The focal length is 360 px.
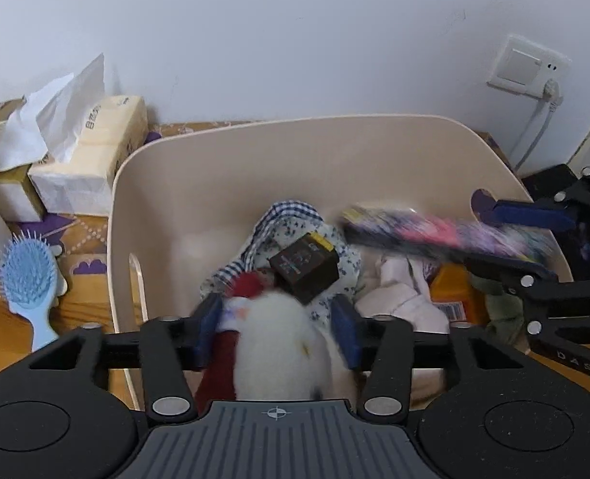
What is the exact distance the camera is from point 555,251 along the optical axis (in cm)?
22.0

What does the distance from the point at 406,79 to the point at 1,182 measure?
1.430 ft

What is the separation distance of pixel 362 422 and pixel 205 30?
34.1 cm

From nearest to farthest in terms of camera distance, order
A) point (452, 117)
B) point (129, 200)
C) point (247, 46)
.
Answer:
point (129, 200) → point (247, 46) → point (452, 117)

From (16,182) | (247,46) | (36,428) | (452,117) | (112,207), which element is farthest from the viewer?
(452,117)

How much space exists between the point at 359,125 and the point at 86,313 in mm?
258

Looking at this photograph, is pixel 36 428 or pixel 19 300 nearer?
pixel 36 428

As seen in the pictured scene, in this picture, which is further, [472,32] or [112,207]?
[472,32]

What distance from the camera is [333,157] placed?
0.28 meters

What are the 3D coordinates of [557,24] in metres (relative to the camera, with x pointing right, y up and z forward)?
(0.368, 0.288, 0.329)

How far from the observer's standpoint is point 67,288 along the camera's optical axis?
0.843 feet

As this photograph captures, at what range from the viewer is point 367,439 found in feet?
0.18

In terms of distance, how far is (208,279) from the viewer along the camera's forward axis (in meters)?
0.28

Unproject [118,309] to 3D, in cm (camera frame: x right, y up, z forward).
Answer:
(-8.0, -3.3, 14.9)

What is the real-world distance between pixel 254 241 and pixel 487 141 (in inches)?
15.79

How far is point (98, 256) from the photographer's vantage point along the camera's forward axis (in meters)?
0.28

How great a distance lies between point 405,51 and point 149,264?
0.34m

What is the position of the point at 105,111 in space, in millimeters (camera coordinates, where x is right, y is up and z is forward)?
(-173, 116, 283)

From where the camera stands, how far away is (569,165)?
0.61m

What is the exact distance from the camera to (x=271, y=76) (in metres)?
0.35

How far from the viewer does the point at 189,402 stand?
64 millimetres

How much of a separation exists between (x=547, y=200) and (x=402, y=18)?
0.26 m
